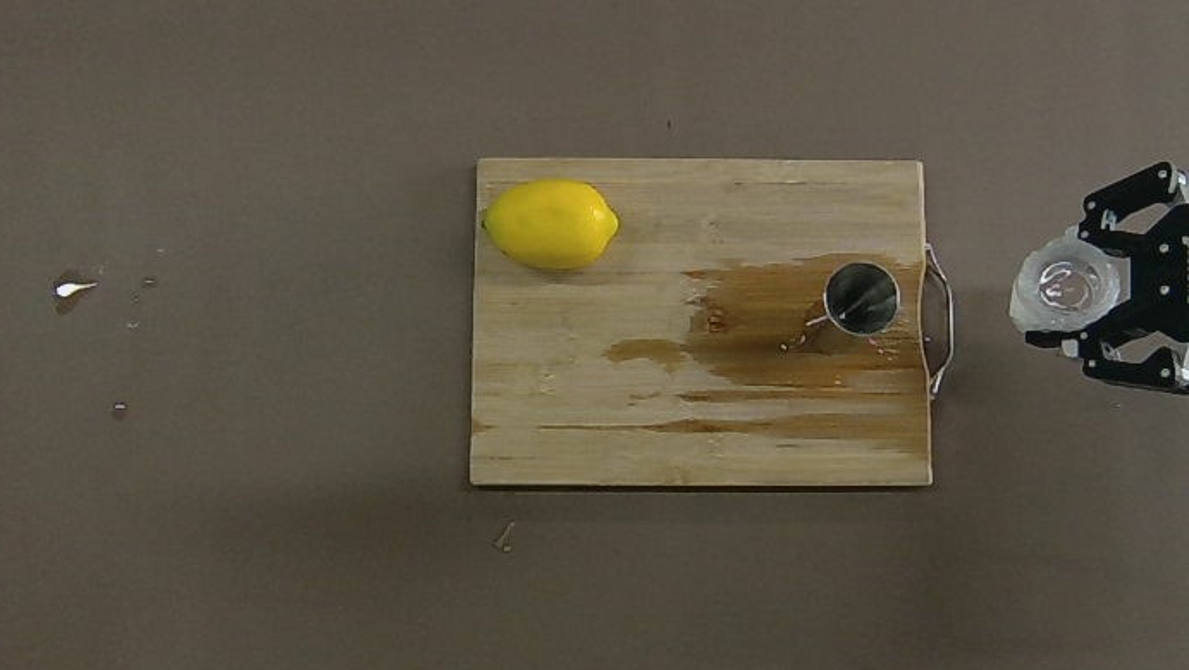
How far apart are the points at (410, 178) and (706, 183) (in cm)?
22.5
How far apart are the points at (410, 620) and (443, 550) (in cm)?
5.5
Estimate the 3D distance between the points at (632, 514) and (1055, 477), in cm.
31.3
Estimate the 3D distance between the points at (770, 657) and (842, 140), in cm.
38.9
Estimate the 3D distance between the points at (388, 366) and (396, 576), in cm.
15.4
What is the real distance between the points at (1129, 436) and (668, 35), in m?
0.464
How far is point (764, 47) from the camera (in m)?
0.921
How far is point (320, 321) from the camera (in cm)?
88.2
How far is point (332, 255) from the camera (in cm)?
88.7
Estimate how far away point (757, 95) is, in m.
0.906
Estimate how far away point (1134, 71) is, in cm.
91.9
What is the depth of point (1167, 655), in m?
0.854
